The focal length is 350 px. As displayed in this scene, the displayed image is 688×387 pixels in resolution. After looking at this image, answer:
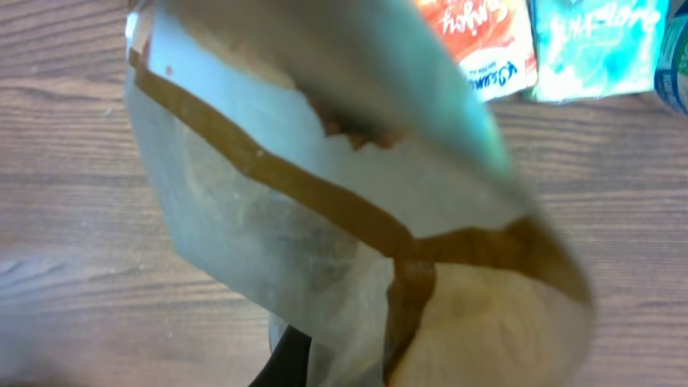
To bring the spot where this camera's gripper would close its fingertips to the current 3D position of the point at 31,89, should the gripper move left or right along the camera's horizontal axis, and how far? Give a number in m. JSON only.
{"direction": "left", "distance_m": 0.220}

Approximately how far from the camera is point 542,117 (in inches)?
7.93

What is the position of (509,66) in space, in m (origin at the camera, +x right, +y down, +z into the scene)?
(0.081, -0.060, 0.166)

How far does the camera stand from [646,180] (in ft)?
0.680

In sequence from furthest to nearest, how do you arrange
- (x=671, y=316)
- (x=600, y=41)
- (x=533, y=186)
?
(x=671, y=316)
(x=533, y=186)
(x=600, y=41)

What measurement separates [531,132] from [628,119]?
0.050 m

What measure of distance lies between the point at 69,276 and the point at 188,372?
15.1 cm

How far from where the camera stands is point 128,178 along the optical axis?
26.7 cm

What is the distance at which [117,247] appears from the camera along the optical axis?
301 millimetres

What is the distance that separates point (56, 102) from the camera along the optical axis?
0.248 meters

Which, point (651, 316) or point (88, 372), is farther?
point (88, 372)

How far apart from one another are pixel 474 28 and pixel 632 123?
11.3 centimetres

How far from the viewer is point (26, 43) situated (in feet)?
0.760

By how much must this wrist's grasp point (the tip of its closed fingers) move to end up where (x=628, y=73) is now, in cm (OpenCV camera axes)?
(13.2, -8.9, 6.4)

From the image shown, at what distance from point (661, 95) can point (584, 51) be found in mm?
41

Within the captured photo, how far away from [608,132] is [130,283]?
386 mm

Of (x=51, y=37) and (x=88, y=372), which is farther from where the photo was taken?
(x=88, y=372)

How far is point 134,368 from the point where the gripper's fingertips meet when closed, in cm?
39.3

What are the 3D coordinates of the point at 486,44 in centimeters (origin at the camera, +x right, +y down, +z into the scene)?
(6.9, -7.0, 16.5)

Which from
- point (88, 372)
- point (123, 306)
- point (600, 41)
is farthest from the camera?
point (88, 372)

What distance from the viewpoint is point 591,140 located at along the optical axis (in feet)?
0.664

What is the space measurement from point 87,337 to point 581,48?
0.484m

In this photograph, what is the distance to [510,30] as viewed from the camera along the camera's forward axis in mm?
160

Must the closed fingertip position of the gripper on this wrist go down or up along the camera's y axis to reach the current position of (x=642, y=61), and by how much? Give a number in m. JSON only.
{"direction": "up", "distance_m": 0.093}

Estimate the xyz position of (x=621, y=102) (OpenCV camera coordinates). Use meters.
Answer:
(0.156, -0.049, 0.191)

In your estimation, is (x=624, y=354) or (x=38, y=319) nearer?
(x=624, y=354)

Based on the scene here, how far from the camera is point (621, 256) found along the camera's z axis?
0.757 ft
